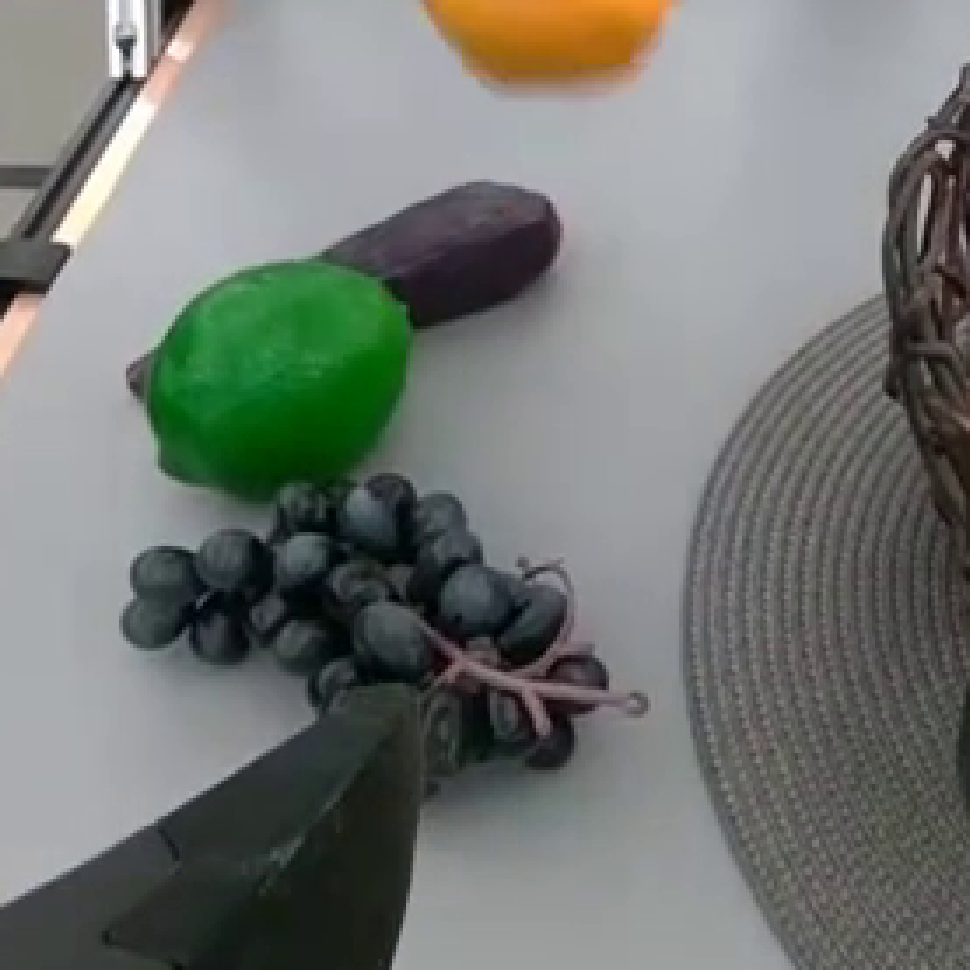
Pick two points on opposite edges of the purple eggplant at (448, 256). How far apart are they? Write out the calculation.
True span ≈ 4.3 cm
Edge pixels: (424, 200), (473, 313)
Apparent span = √((473 − 424)² + (313 − 200)²) = 123 px
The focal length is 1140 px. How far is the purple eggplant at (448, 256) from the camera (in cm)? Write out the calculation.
Distance = focal length × true span ÷ apparent span = 1140 × 4.3 ÷ 123 = 39.9 cm
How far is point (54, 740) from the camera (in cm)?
31.6
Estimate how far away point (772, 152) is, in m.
0.461
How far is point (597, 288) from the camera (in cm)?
41.8
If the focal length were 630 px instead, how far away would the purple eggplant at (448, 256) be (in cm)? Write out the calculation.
Distance = focal length × true span ÷ apparent span = 630 × 4.3 ÷ 123 = 22.0 cm
